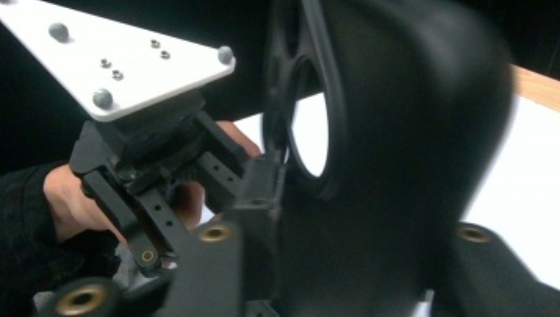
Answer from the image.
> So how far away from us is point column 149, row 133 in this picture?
16.7 cm.
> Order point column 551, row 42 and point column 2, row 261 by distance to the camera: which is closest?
Point column 2, row 261 is closest.
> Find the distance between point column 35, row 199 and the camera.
About 20.8 cm.
